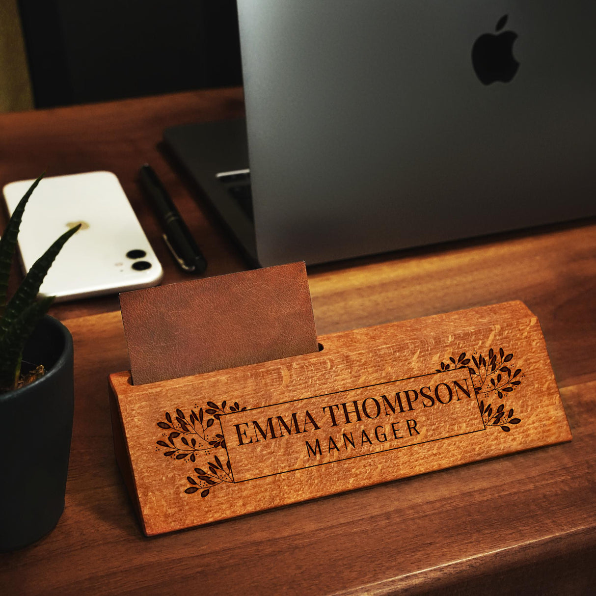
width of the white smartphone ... 8 cm
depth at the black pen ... 66 cm
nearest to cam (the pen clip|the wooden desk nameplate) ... the wooden desk nameplate
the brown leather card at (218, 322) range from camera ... 49 cm
